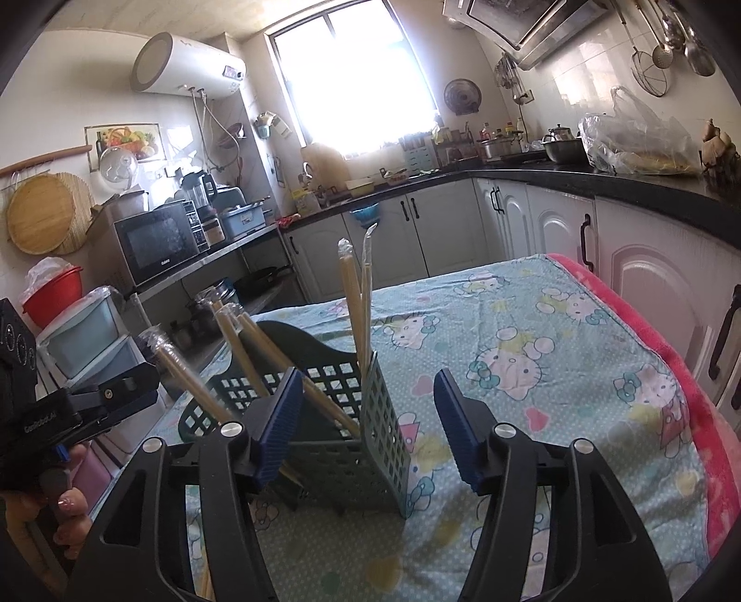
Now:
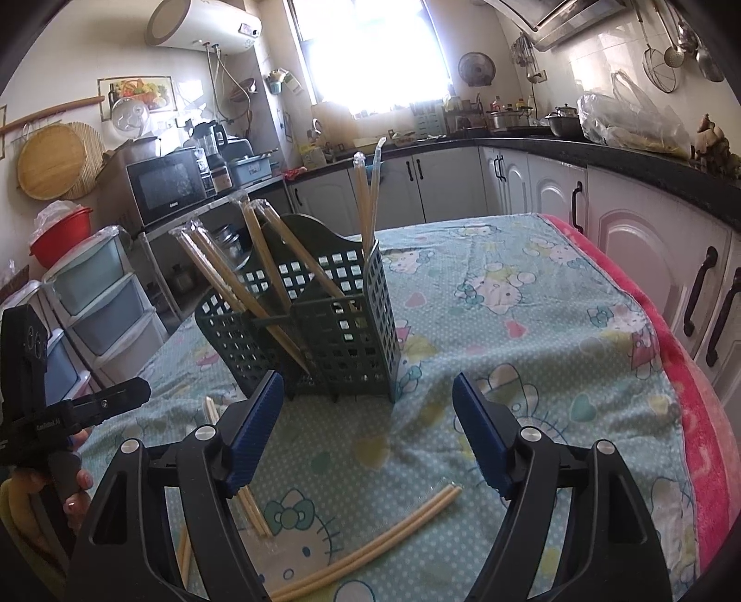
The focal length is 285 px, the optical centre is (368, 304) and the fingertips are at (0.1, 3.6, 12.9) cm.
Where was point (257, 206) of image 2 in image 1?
[230, 311]
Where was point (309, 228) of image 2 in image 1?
[293, 337]
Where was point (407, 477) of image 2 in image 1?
[421, 598]
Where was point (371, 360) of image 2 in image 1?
[375, 478]
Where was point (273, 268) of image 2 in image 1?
[256, 378]
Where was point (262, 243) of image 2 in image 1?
[241, 351]
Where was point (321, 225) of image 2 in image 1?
[306, 333]
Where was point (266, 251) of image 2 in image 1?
[247, 359]
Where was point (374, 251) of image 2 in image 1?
[373, 364]
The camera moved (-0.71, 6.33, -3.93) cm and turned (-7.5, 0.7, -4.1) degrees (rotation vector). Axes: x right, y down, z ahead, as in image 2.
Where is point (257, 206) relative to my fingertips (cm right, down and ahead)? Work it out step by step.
Match in image 1: (230, 311)
Lens distortion: too large to triangulate
Depth ≈ 24.0 cm
Right of the camera ≈ -10.3 cm
Down from the camera ≈ -9.1 cm
From the fingertips = (right, down, depth) − fingertips = (-10.3, -9.1, 24.0) − (0.1, 3.6, 12.9) = (-10.4, -12.7, 11.1) cm
Between the fingers? no
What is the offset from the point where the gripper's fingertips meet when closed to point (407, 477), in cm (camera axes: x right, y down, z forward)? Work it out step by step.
Match in image 1: (421, 598)
Lens distortion: too large to triangulate
Depth ≈ 17.5 cm
Right of the camera ≈ 2.8 cm
Down from the camera ≈ 12.3 cm
From the fingertips = (right, down, depth) − fingertips = (2.8, 12.3, 17.5) − (0.1, 3.6, 12.9) = (2.7, 8.7, 4.6) cm
Between the fingers? no
